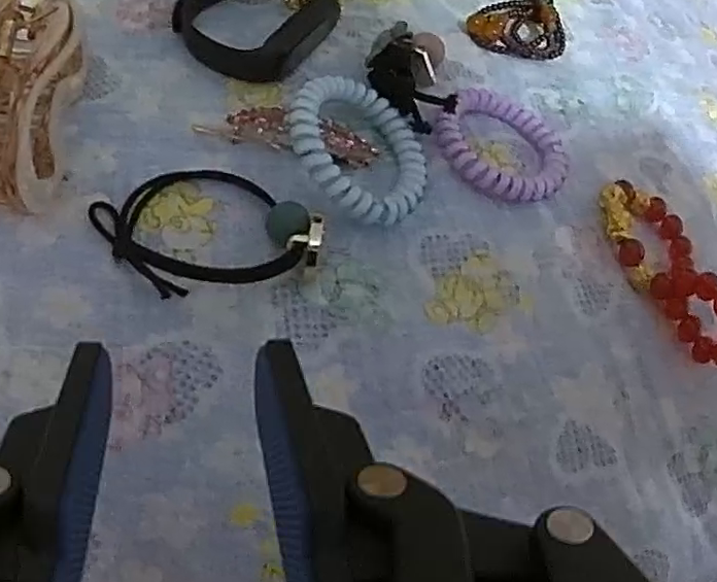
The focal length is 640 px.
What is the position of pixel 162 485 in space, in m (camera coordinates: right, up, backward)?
(-0.045, -0.048, -0.143)

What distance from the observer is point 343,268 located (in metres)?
0.189

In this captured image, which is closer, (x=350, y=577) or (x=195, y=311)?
(x=350, y=577)

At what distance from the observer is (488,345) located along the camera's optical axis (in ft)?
0.622

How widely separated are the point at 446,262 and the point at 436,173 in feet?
0.118

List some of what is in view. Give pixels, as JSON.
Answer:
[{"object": "coil ties", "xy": [359, 148]}]

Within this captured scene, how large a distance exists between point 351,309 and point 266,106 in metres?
0.082

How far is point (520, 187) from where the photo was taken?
8.60 inches

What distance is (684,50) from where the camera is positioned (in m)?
0.326

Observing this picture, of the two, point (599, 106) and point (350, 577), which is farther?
point (599, 106)

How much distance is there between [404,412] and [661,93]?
0.745ft

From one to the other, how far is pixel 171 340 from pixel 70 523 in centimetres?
9.3

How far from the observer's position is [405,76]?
22.3cm

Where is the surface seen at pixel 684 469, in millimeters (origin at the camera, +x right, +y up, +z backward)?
(112, -61, -186)

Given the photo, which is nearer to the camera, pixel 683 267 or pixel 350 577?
pixel 350 577

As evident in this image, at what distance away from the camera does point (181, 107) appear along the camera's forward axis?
8.03 inches

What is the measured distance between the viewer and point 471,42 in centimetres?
26.7

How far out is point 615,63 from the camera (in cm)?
29.1
